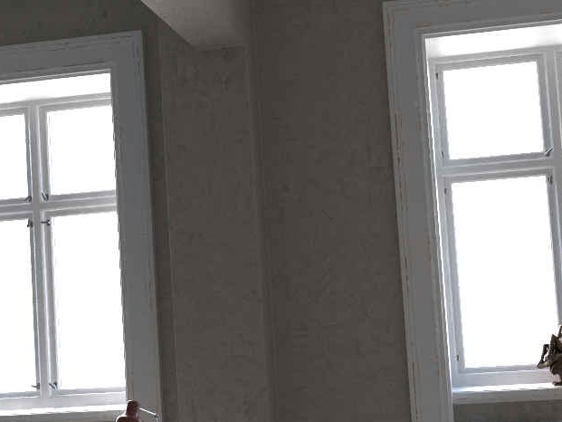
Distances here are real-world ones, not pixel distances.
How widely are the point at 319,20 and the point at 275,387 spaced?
1.96 meters

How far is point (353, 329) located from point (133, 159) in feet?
4.95

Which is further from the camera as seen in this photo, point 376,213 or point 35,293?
point 35,293

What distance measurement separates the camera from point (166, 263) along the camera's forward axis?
4393 millimetres

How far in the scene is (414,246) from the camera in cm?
408

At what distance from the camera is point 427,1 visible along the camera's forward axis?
4180 mm

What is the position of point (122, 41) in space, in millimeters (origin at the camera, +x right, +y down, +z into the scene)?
(-863, -928, 4537)

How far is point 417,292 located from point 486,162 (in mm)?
916

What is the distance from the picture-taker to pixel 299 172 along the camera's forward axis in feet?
14.0

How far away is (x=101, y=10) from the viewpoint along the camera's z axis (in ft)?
15.1

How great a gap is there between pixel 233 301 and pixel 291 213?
1.85 feet

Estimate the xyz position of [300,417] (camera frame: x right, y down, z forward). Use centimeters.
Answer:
(10, 108, 415)

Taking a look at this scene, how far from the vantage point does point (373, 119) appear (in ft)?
13.8

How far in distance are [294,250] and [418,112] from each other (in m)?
0.97

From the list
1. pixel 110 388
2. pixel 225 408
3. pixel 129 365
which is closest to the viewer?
pixel 225 408

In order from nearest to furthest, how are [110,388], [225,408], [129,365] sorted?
1. [225,408]
2. [129,365]
3. [110,388]

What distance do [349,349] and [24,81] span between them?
236 cm

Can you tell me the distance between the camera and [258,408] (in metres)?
4.01

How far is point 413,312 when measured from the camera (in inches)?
159

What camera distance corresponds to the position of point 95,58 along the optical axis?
15.0ft

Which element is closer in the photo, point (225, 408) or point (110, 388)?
point (225, 408)

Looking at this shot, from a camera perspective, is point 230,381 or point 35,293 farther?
point 35,293

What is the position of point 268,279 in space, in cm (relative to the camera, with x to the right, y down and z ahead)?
(-7, 36, 423)
